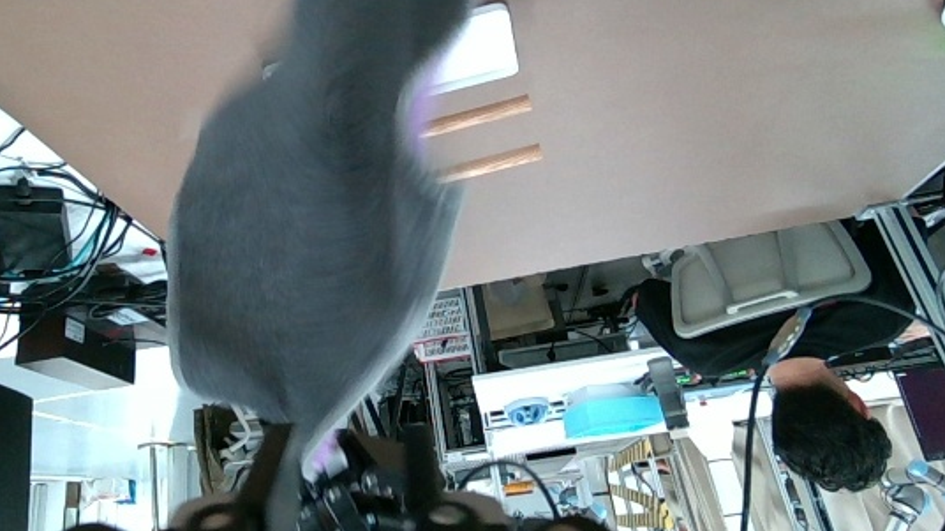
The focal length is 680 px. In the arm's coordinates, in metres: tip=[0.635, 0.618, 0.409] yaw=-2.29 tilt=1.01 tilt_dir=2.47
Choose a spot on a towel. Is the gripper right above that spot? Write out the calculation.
Towel: at (332, 242)
Spot straight below the gripper: (337, 281)
Error right in the image ~ -0.001 m
Error up in the image ~ 0.001 m
Image right, in the arm's axes = (cos(yaw), sin(yaw)) = (cos(-2.29), sin(-2.29)) = (-0.659, -0.752)
Image up, in the arm's axes = (-sin(yaw), cos(yaw)) = (0.752, -0.659)
Move = error right * image right + error up * image up = -0.001 * (-0.659, -0.752) + 0.001 * (0.752, -0.659) = (0.001, 0.000) m
New position = tip + move = (0.635, 0.618) + (0.001, 0.000) = (0.636, 0.618) m
Distance to move = sqrt(0.001**2 + 0.000**2) = 0.001 m
Lined up (within 0.02 m)? 0.001 < 0.02, so yes
